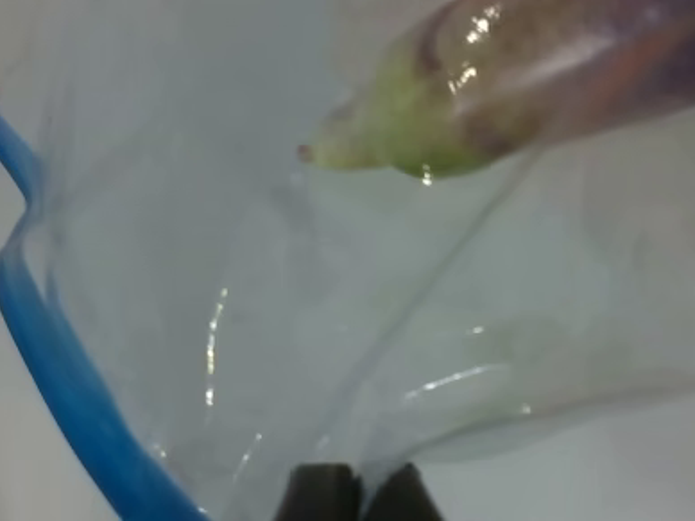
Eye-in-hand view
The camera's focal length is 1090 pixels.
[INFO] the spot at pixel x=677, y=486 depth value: 22 centimeters.
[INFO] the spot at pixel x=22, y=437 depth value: 49 centimeters.
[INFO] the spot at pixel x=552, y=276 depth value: 25 centimeters.
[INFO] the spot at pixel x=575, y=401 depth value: 24 centimeters.
